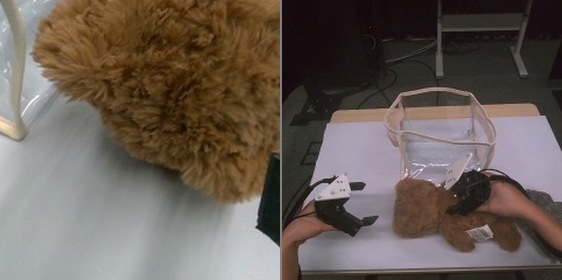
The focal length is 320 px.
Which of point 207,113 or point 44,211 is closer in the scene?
point 207,113

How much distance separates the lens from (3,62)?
0.268 m

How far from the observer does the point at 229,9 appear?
131mm

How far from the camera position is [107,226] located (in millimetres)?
194

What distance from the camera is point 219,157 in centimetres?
15.6

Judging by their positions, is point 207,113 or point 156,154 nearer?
point 207,113

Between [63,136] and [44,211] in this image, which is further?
[63,136]

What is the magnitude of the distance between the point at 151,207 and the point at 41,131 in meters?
0.097

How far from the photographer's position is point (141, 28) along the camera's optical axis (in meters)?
0.140

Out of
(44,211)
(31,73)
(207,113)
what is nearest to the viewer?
(207,113)

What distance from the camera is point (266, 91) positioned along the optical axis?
0.452 ft

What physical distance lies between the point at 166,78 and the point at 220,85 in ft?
0.071

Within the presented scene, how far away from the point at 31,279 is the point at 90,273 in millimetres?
33

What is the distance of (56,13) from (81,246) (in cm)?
13.2

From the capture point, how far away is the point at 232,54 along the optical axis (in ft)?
0.437

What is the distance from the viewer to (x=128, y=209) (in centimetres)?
20.2

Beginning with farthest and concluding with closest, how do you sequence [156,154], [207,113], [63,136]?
[63,136], [156,154], [207,113]

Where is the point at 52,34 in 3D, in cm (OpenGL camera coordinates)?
(-4.5, 5.4, -15.7)

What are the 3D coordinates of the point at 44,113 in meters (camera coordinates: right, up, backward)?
(-0.074, 0.021, -0.240)

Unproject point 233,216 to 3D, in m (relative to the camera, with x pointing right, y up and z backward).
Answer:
(0.056, -0.047, -0.208)

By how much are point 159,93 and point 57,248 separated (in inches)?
4.28

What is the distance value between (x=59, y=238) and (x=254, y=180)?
0.111 metres

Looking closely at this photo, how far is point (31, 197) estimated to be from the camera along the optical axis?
19.8cm
